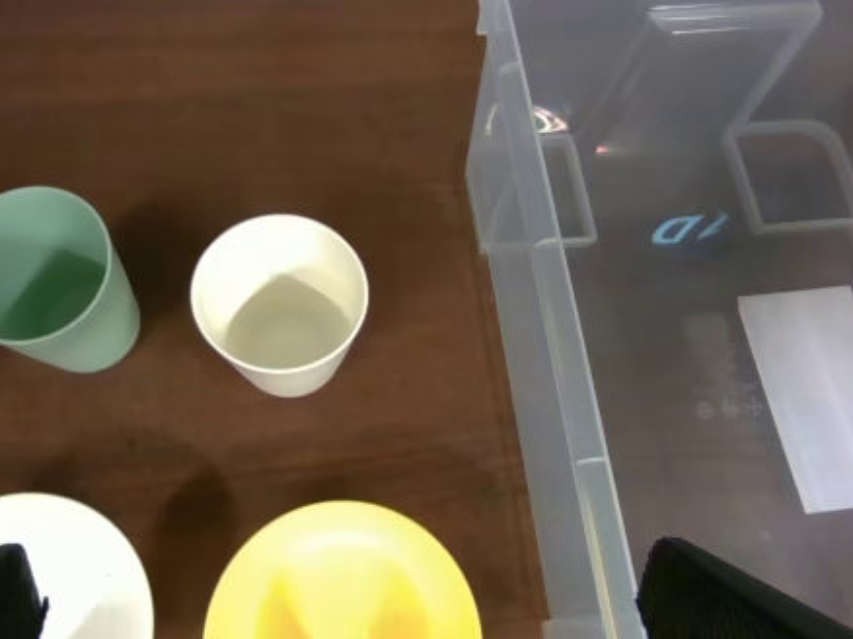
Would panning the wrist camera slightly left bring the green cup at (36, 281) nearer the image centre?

yes

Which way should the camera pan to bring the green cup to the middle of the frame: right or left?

left

